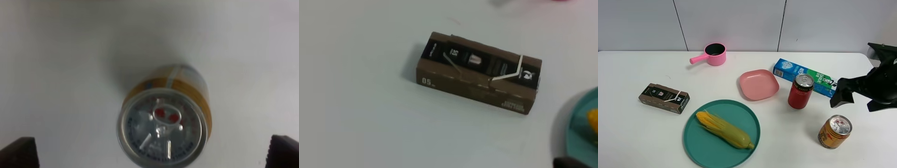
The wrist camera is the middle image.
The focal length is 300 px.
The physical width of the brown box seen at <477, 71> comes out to 9 centimetres.
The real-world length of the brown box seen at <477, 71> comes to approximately 17 centimetres.
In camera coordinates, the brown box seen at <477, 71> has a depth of 43 centimetres.
